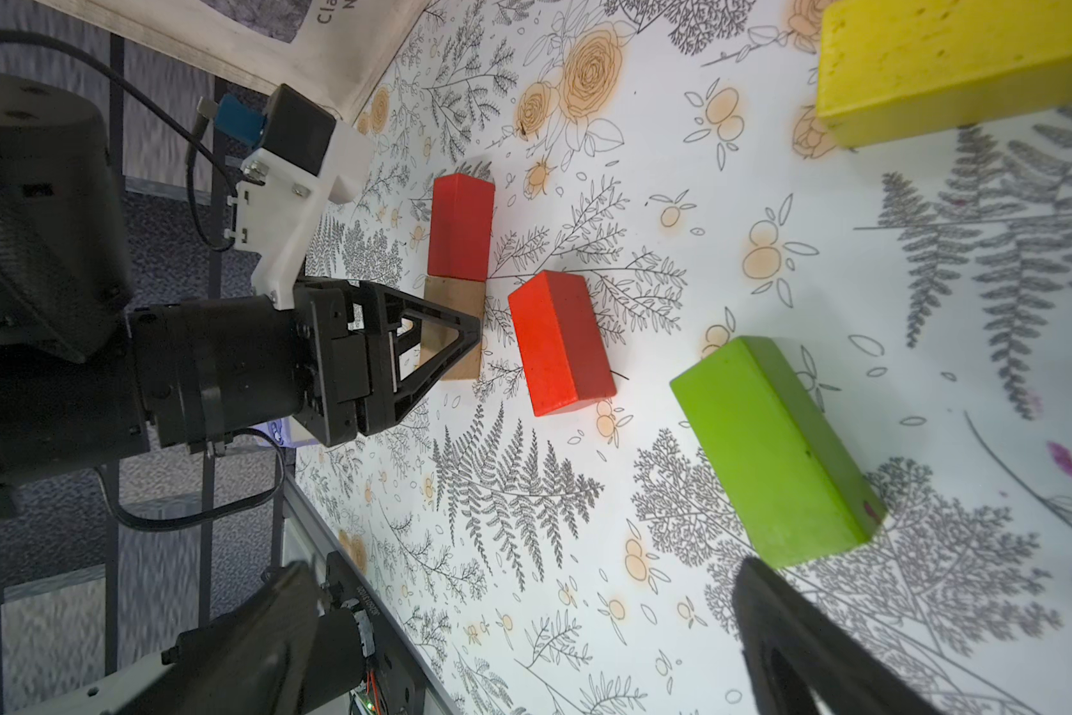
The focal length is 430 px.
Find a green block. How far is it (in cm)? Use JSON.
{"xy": [769, 447], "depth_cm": 12.9}
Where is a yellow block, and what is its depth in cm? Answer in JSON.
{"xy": [961, 45], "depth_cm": 10.1}
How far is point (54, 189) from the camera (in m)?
0.13
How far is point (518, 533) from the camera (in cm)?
25.4
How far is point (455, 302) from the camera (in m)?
0.27
